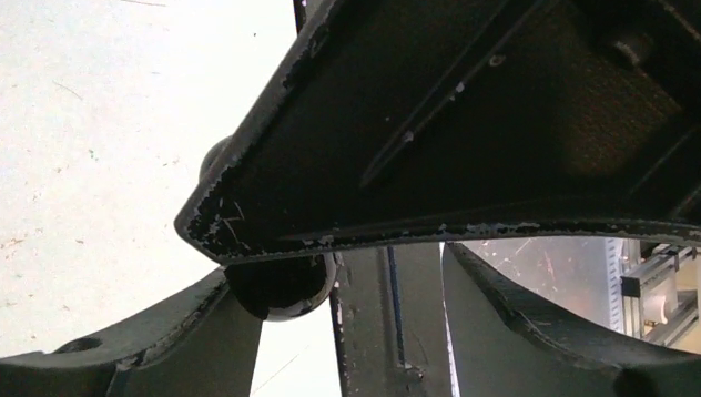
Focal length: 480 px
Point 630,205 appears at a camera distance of 0.08 meters.
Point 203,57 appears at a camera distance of 0.30 meters.
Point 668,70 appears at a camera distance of 0.07 meters.
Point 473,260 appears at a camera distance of 0.12 meters.
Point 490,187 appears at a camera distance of 0.08 meters.
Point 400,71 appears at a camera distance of 0.07 meters.
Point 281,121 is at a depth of 0.08 meters.
